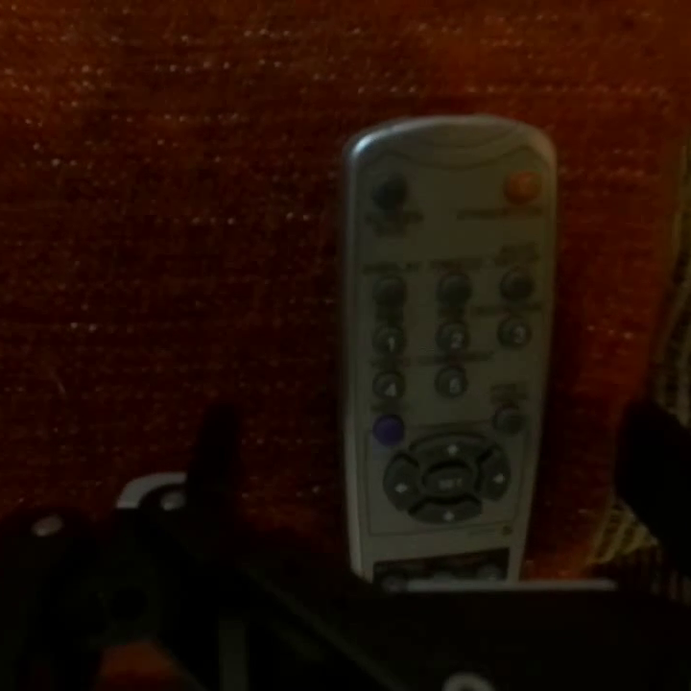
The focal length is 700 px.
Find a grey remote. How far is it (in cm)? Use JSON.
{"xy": [451, 176], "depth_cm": 14.5}
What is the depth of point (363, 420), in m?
0.15
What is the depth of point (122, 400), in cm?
17.0
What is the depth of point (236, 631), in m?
0.10
